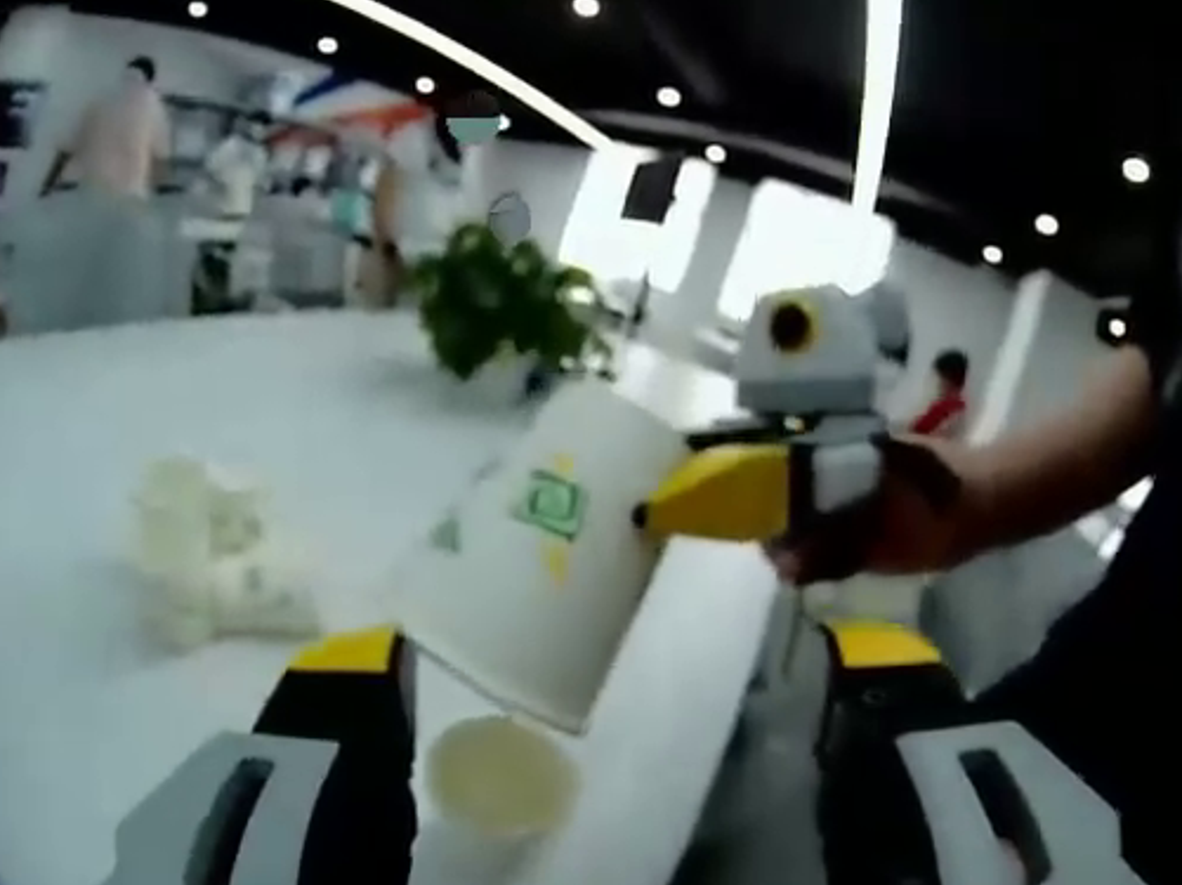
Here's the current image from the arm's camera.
A slot cut to match the width of the paper cup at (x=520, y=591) is used for the potted plant. Is the slot too narrow or too wide for it?
Too narrow.
Subtracting the camera distance of the potted plant from that of the paper cup, is the result positive or negative?
Negative.
Which would take more copies to span the length of a table: the paper cup or the potted plant?
The paper cup.
If someone said the paper cup is nearer the camera than the potted plant, would they be wrong or right?
Right.
In pixel coordinates with the origin at the top-left and y increasing downward, which has the smaller y value: the paper cup or the potted plant?
The potted plant.
If the photo were flipped upside down, which of the potted plant or the paper cup would end up nearer the top edge?
The paper cup.
